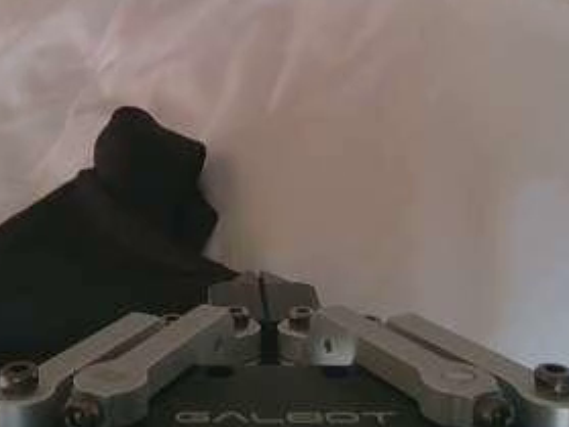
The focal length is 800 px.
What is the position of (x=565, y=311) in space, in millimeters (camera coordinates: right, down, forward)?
(74, 25, 222)

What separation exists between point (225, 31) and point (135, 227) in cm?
15.9

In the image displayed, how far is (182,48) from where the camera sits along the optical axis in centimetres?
44.4

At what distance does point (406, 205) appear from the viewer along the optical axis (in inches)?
10.70

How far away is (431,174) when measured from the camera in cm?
27.3

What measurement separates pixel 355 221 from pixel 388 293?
3.6 cm

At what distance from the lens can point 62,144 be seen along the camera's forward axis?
1.478 ft

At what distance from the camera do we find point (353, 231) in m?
0.277

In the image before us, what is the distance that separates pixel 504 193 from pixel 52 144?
29.0 cm

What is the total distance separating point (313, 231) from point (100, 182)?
103 mm

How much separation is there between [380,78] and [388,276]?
0.330 feet

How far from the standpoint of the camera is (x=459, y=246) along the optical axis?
0.249 meters

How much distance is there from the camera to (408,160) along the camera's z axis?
11.18 inches

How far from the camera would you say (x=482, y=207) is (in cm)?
25.4

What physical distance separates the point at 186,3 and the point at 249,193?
0.674 feet

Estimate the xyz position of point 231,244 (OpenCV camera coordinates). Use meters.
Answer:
(-0.021, 0.011, 0.309)

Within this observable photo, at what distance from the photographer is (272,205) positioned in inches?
12.26

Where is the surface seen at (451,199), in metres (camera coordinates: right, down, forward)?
(0.053, -0.005, 0.262)
